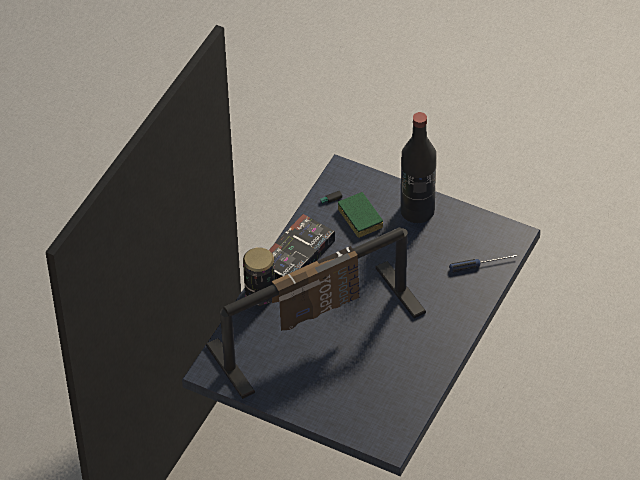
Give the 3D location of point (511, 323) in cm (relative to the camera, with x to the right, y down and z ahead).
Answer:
(50.2, 21.9, 620.8)

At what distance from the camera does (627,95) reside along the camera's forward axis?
22.072ft

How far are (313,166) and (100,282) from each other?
1.587m

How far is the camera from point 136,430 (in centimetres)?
559.6

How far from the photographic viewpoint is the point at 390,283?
16.658 feet

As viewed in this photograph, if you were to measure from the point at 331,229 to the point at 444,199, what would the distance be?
27.7cm

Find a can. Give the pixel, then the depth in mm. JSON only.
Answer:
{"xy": [258, 271], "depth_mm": 4967}

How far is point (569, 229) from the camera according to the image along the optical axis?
641.2 cm

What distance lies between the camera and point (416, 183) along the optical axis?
510.0cm

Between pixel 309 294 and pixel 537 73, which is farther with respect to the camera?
pixel 537 73

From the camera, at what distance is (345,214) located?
5193 mm

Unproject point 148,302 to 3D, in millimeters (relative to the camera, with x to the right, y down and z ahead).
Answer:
(-390, 142, 5378)

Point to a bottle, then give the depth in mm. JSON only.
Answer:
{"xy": [418, 174], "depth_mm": 5077}

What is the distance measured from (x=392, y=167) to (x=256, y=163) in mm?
378

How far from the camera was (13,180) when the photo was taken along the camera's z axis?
6.555m

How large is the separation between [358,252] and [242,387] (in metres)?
0.369

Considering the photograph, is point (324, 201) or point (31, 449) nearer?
point (324, 201)

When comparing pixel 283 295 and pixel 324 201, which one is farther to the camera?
pixel 324 201

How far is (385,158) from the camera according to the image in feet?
21.612
